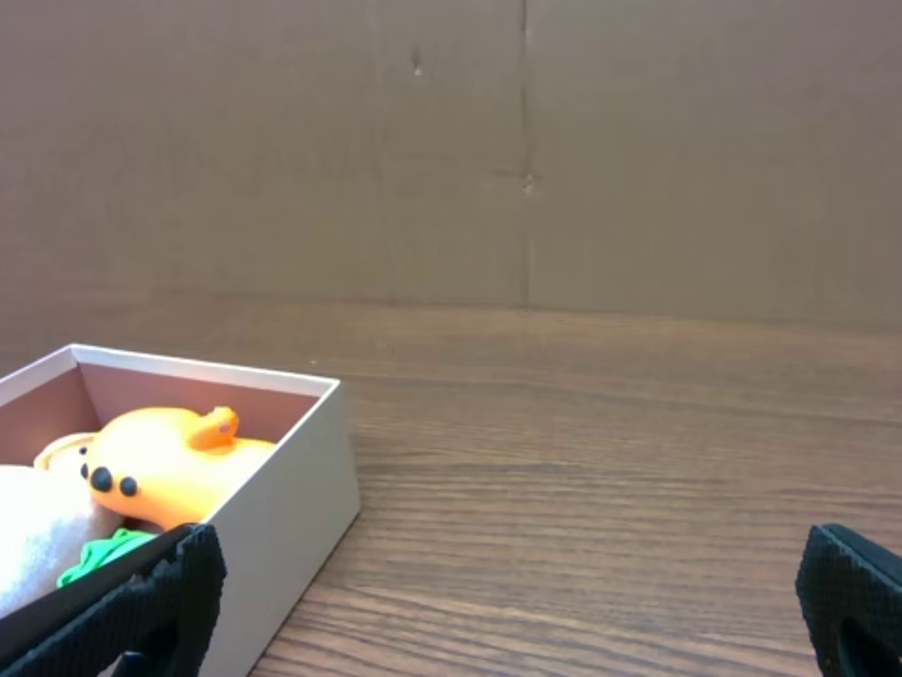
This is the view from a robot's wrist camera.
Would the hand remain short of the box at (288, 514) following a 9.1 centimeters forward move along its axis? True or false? True.
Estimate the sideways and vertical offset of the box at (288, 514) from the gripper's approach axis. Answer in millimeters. 103 millimeters to the left; 127 millimeters down.
